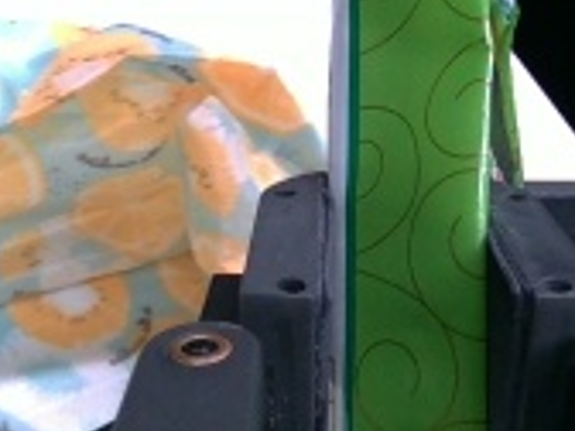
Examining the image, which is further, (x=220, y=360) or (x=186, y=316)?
(x=186, y=316)

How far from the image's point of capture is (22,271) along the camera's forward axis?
26.9cm

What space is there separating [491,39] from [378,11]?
1.4cm

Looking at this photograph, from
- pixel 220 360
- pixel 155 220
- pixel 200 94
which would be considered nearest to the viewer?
pixel 220 360

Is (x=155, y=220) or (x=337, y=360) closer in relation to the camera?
(x=337, y=360)

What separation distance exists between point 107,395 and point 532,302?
21.8 centimetres

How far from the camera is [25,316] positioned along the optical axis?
27.3 cm

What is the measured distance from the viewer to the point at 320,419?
0.088 meters

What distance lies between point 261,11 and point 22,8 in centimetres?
16.5

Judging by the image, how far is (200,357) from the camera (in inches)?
2.96

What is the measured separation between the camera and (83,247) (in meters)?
0.279

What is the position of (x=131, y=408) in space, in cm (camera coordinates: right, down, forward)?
(-1.4, 1.7, 6.7)

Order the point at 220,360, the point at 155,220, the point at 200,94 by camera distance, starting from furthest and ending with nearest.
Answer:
the point at 155,220 > the point at 200,94 > the point at 220,360

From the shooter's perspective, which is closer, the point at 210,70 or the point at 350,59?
the point at 350,59

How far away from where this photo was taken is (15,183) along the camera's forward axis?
247 mm

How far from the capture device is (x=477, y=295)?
0.290 ft

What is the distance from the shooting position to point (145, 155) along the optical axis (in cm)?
25.2

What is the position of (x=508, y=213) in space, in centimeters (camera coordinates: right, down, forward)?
(2.8, 0.0, 9.3)

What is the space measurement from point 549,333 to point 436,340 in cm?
1.7

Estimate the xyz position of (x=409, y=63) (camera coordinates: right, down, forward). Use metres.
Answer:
(0.015, -0.019, 0.091)

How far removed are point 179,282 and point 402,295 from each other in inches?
9.07

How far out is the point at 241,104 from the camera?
26.1 cm

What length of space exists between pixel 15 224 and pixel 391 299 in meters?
0.196
